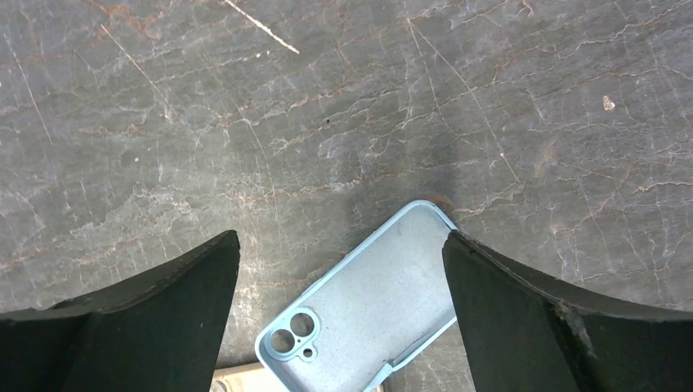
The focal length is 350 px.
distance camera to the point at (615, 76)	21.9 centimetres.
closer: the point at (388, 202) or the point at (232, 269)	The point at (232, 269).
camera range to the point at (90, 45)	25.1 centimetres.
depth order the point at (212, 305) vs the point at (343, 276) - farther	The point at (343, 276).
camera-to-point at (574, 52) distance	22.0 centimetres.
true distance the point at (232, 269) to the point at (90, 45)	22.4 centimetres.
